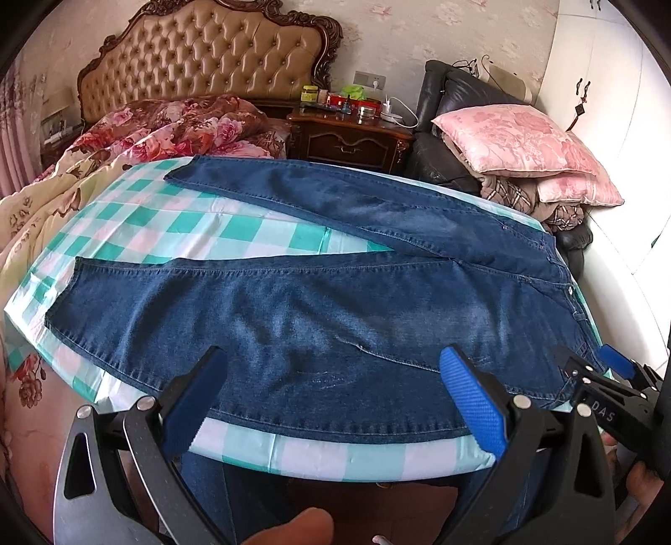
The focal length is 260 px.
farther target (the floral quilt seen at (168, 130), the dark wooden nightstand seen at (347, 138)) = the dark wooden nightstand
depth of the green-and-white checked table cover seen at (176, 222) = 39.1 centimeters
distant one of the point at (373, 393), the point at (183, 200) = the point at (183, 200)
the point at (379, 177) camera depth = 54.9 centimeters
the point at (232, 236) depth estimate = 37.9 centimeters
the point at (219, 437) distance to camera = 19.2 centimeters
distance the dark wooden nightstand seen at (347, 138) to the green-and-white checked table cover seen at (176, 222) = 89.3 centimeters
the point at (150, 360) or the point at (420, 261) in front = the point at (150, 360)
